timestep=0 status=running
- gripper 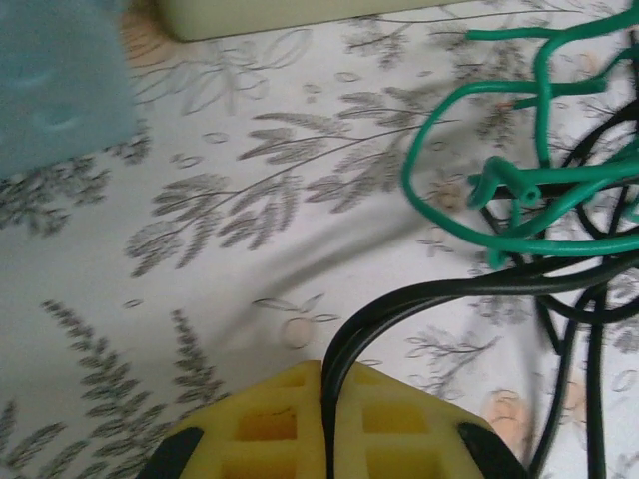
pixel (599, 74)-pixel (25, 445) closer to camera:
pixel (25, 445)
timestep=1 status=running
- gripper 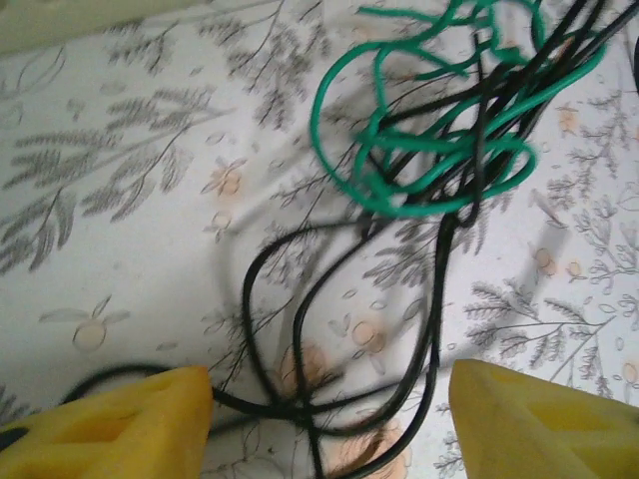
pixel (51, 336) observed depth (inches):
4
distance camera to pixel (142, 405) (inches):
3
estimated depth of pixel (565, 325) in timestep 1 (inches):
7
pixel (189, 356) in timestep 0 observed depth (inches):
4
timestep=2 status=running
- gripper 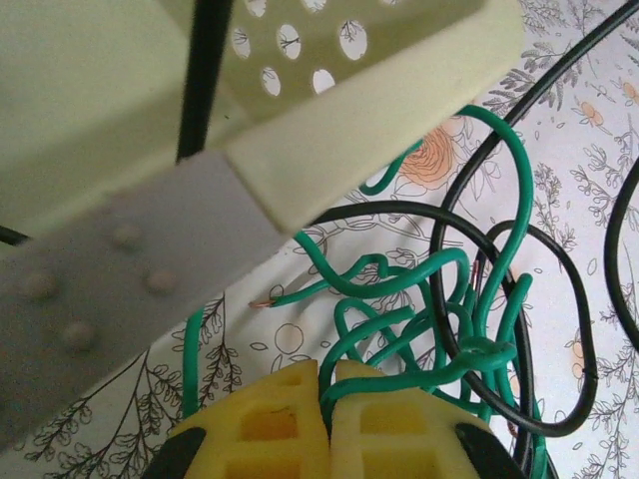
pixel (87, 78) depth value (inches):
4
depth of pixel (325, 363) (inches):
3
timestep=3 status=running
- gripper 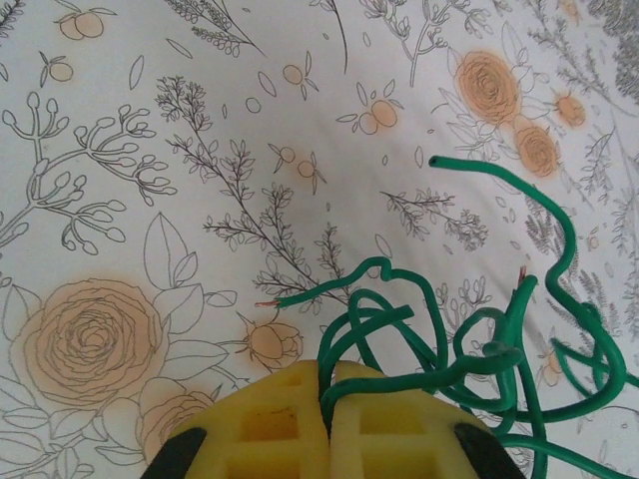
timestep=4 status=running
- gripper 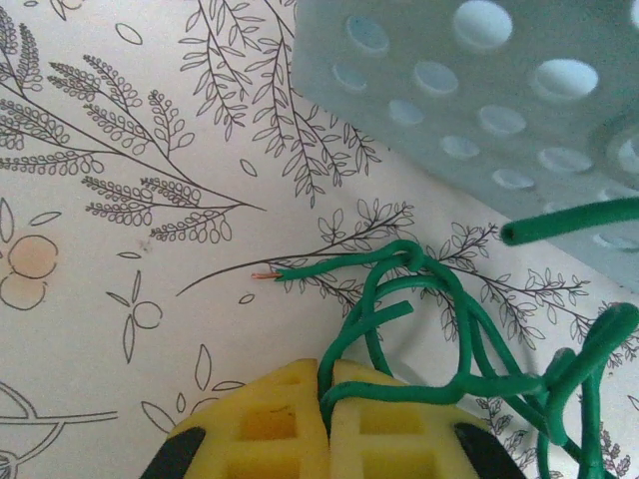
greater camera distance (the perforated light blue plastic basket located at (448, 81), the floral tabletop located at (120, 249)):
floral tabletop
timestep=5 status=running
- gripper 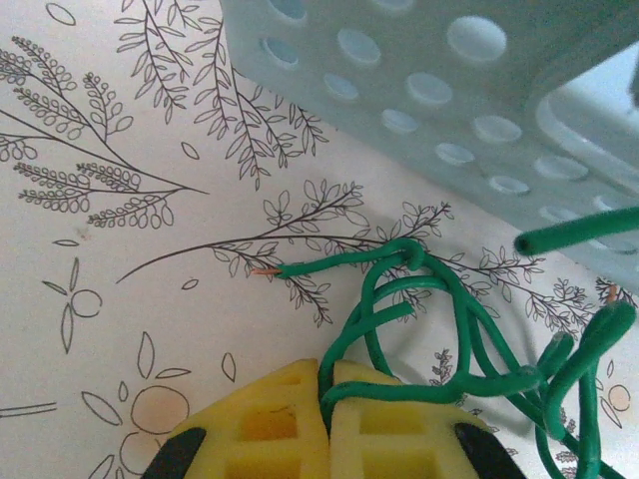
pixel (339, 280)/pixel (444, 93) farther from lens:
pixel (339, 280)
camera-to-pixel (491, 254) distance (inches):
4
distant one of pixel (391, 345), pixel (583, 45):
pixel (391, 345)
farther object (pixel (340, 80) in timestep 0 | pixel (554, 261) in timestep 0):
pixel (340, 80) in timestep 0
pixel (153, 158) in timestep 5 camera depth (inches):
4
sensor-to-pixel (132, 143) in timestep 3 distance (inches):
5
